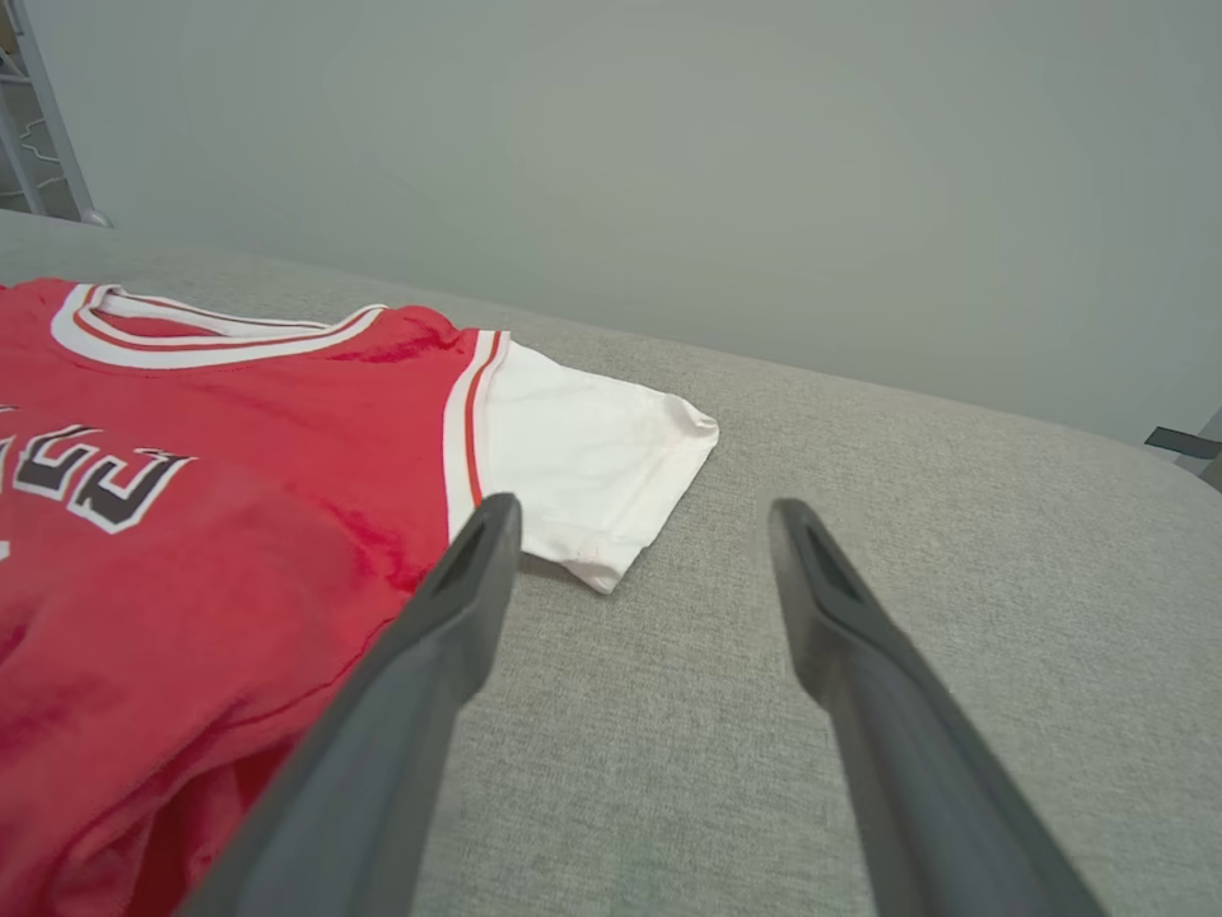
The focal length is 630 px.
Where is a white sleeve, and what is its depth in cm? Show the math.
Position in the image: (598, 443)
Endpoints: (486, 412), (670, 510)
Size in pixels = √((670 - 486)² + (510 - 412)²) = 208 px
True size ≈ 8.9 cm
Depth = focal length × true size / size in pixels = 630 × 8.9 / 208 = 27.0 cm
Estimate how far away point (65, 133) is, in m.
0.606
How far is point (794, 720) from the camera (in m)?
0.188
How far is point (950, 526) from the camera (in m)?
0.273
